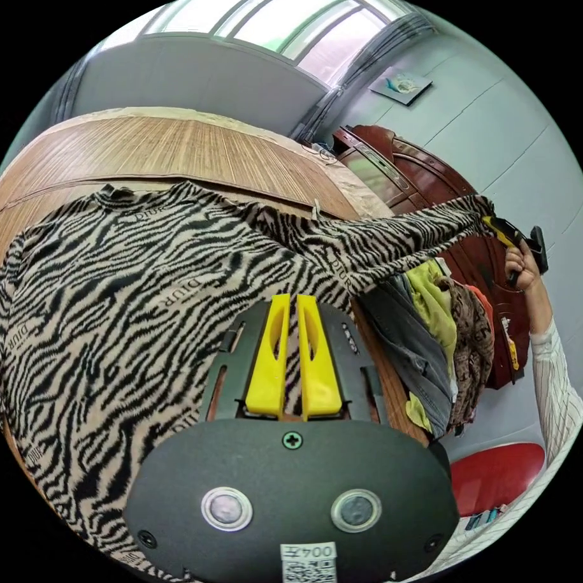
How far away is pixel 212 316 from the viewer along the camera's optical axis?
238 mm

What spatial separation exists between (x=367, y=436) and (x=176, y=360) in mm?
227

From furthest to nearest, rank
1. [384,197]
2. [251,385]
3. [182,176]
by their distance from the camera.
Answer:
[384,197], [182,176], [251,385]

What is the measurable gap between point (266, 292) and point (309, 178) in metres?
0.748

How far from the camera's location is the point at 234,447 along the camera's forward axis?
41 mm

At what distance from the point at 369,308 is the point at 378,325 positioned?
0.048m

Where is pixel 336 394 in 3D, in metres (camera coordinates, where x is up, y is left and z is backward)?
(-0.041, -0.018, -0.064)

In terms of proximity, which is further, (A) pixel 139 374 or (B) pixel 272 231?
(B) pixel 272 231

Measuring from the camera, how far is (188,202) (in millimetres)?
318

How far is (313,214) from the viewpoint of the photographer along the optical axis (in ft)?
1.869

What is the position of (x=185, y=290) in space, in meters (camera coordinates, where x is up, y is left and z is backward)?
(0.003, 0.153, -0.235)

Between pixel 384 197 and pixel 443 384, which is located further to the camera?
pixel 384 197

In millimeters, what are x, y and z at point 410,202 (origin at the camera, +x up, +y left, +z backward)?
(682, -887, -1088)

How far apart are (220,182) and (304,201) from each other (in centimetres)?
29.3

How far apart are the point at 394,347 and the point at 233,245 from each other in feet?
1.411

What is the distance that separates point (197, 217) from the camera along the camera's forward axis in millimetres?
317

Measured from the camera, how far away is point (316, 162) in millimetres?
1119

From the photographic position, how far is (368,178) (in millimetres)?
1333

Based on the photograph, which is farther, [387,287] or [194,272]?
[387,287]

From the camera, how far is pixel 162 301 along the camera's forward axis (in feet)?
0.698

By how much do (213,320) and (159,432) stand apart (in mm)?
165

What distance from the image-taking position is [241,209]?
1.278ft

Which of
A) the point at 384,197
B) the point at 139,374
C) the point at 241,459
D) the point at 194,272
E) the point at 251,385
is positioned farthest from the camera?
the point at 384,197
